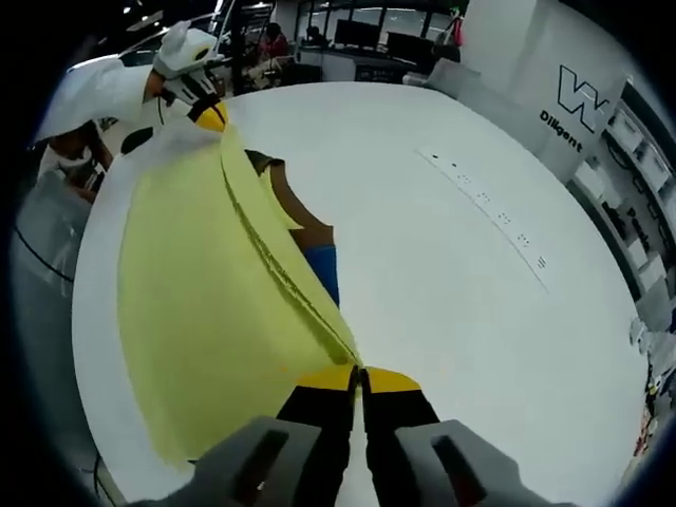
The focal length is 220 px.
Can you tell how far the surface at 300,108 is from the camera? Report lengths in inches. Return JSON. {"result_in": 14.0}
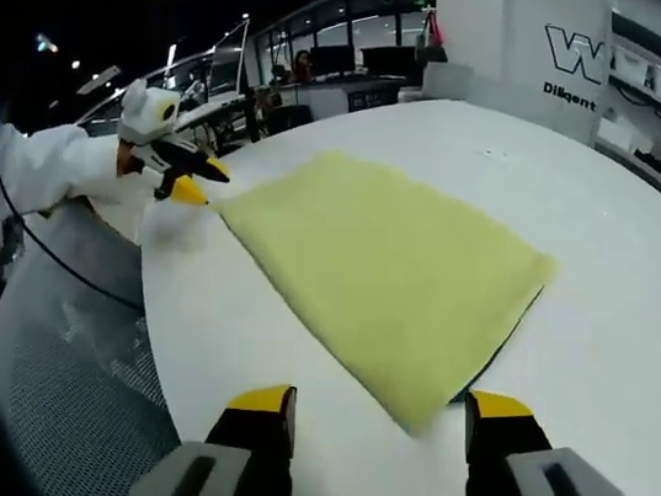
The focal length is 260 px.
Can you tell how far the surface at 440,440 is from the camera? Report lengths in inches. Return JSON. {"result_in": 4.2}
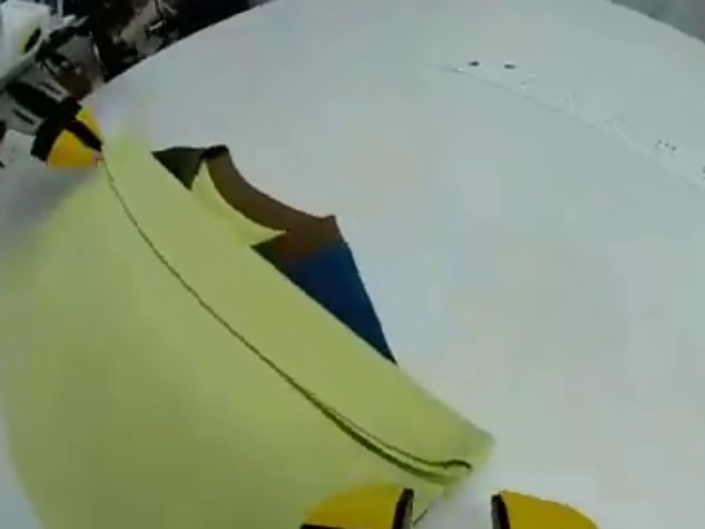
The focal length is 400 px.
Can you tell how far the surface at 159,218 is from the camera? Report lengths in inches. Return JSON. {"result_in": 9.1}
